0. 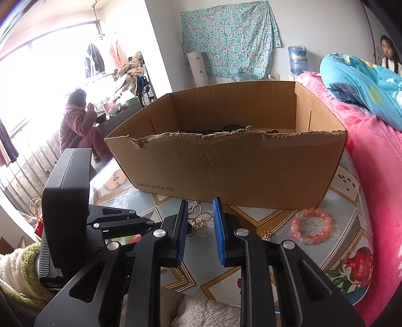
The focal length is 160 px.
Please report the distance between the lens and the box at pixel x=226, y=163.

6.0 inches, roughly.

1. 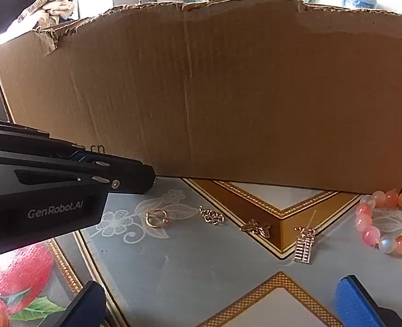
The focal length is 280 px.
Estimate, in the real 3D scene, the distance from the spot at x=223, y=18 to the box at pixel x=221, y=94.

Just about 1.6 inches.

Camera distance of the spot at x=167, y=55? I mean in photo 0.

Roughly 60.5 inches from the viewpoint.

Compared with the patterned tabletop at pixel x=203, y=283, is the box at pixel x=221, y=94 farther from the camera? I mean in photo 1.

yes

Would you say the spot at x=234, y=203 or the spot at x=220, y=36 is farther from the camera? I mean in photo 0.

The spot at x=220, y=36 is the farther one.

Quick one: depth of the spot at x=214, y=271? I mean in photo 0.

Close to 5.4 inches.

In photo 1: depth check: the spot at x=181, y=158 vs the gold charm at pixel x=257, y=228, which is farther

I'd go with the spot at x=181, y=158.

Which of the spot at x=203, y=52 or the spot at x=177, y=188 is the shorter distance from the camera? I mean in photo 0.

Looks like the spot at x=177, y=188.

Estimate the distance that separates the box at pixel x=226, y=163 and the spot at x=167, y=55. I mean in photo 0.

approx 78.6 inches

